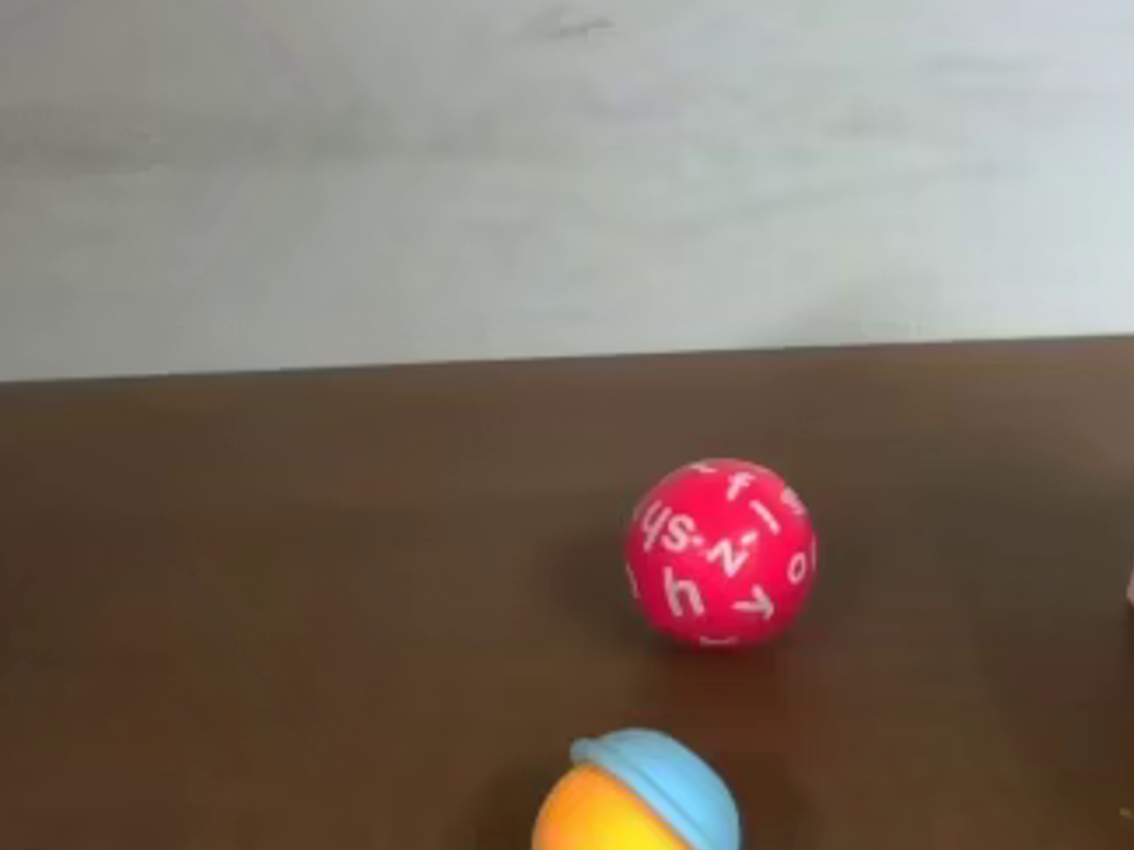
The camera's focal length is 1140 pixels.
In the robot's view, is the red ball wider than 10 cm?
=> no
On screen, must the red ball move down or up to reach the blue hat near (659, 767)?
=> down
